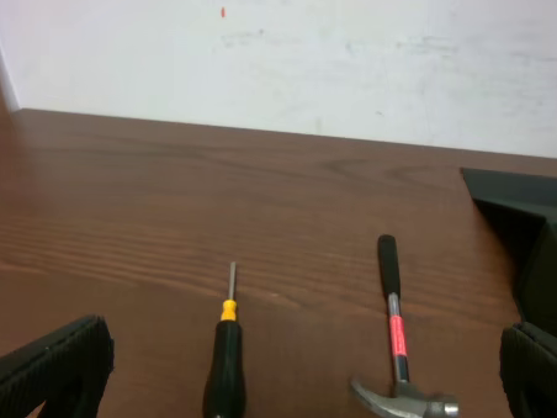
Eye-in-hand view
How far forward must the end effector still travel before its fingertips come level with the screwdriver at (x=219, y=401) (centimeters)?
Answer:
It's 8.8 cm.
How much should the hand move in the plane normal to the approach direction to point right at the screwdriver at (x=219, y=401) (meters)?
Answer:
It's 0.052 m left and 0.139 m down.
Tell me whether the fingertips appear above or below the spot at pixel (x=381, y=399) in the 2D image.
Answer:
In the 2D image, the fingertips are above the spot at pixel (x=381, y=399).
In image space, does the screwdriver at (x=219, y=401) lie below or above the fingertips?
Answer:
The screwdriver at (x=219, y=401) appears below the fingertips in the 2D image.
